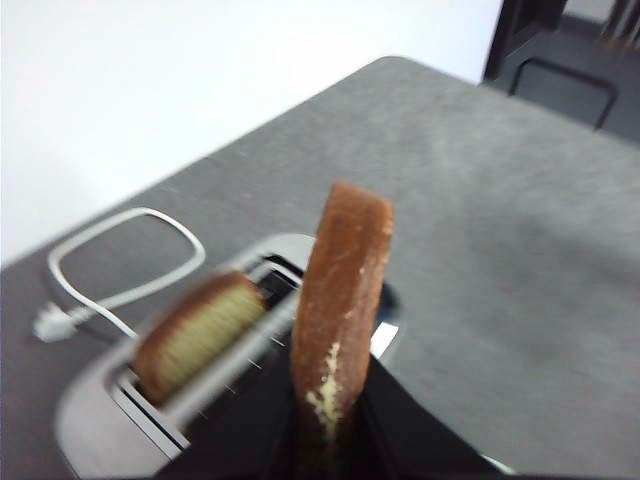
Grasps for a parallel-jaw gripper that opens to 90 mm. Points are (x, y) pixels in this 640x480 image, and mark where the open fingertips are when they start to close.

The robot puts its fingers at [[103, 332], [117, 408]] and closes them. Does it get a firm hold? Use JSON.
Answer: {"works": false, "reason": "misses"}

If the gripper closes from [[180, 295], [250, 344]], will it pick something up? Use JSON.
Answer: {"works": true}

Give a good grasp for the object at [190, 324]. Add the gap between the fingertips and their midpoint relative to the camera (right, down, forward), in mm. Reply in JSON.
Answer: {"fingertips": [[171, 299], [220, 368]], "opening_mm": 74, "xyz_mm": [-96, 67, 331]}

